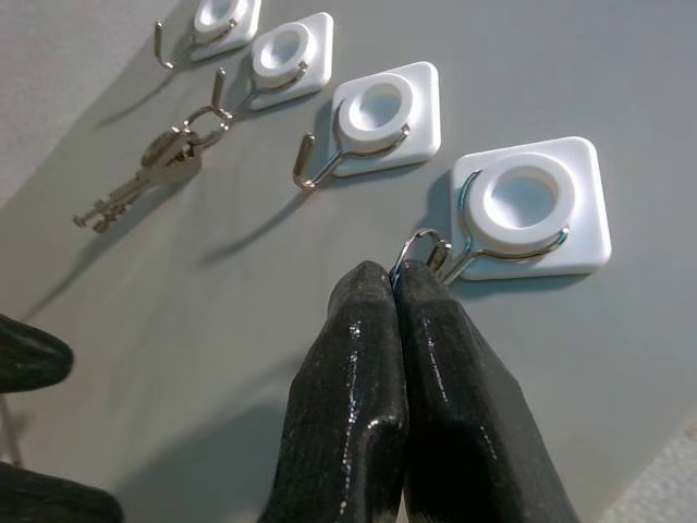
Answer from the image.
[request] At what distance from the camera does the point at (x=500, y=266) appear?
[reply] 12.2 centimeters.
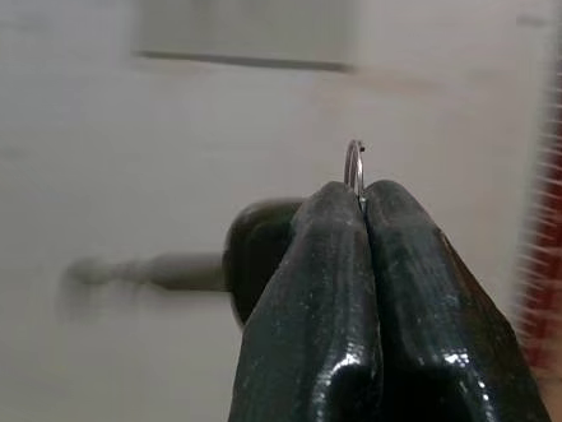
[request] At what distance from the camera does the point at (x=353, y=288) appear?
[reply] 6.4 centimeters.
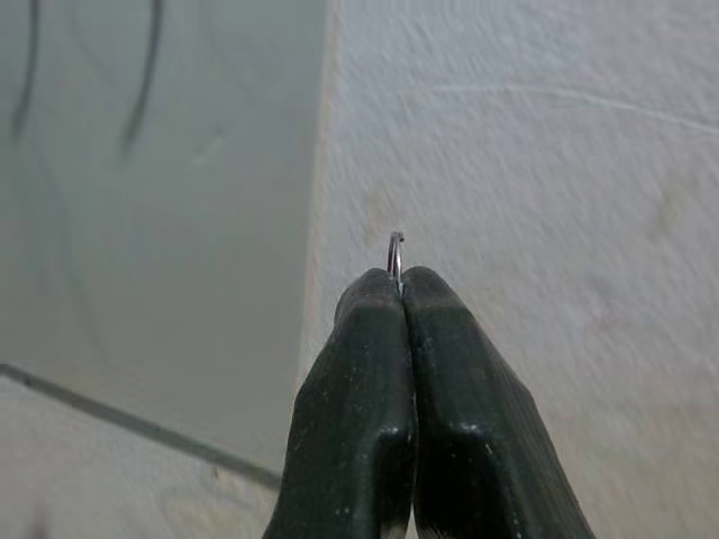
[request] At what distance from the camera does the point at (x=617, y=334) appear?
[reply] 12.1 centimeters.
